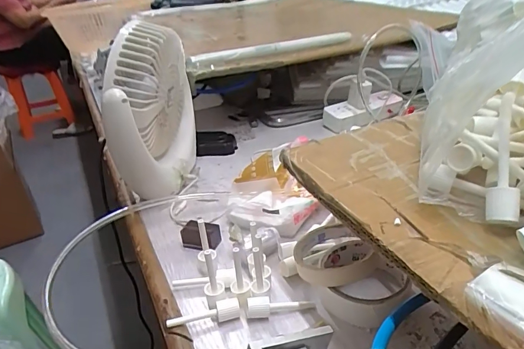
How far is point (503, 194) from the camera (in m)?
0.244
